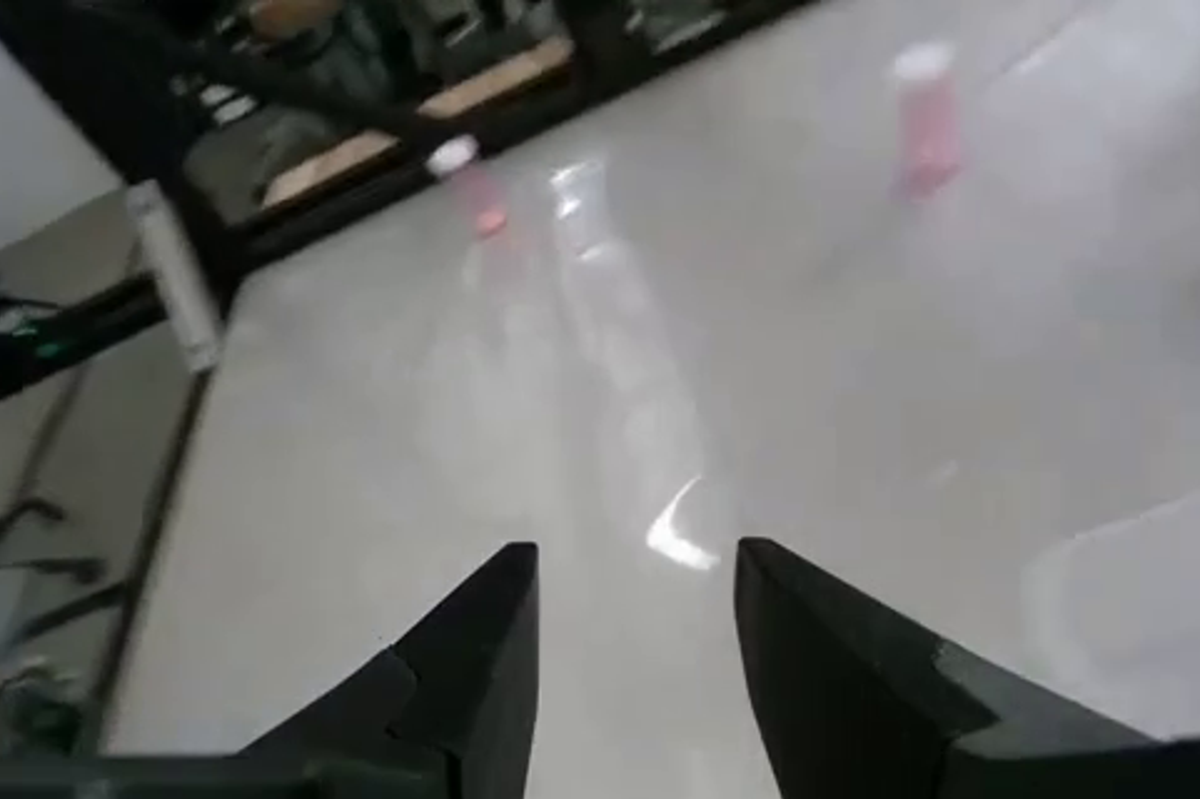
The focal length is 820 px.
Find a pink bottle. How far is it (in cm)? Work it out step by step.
Position in the image: (450, 161)
Edge pixels: (444, 143), (504, 223)
Span in the image = sqrt((504 - 444)^2 + (223 - 143)^2) = 100 px
True span ≈ 6.4 cm
Distance = focal length * true span / span in the image = 820 * 6.4 / 100 = 52.5 cm
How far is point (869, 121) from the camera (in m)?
0.471
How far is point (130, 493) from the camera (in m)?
0.536
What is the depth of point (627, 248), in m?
0.485
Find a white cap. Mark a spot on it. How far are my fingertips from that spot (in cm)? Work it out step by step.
Where the fingertips would meet: at (655, 585), depth ≈ 10.9 cm
White cap: at (921, 63), depth ≈ 38.1 cm
Ahead = object depth - fingertip depth = 38.1 - 10.9 = 27.2 cm
Right of the fingertips ≈ 15.2 cm
Down from the fingertips ≈ -19.8 cm
Distance = sqrt(ahead^2 + right^2 + down^2) = sqrt(27.2^2 + 15.2^2 + (-19.8)^2) = 36.9 cm
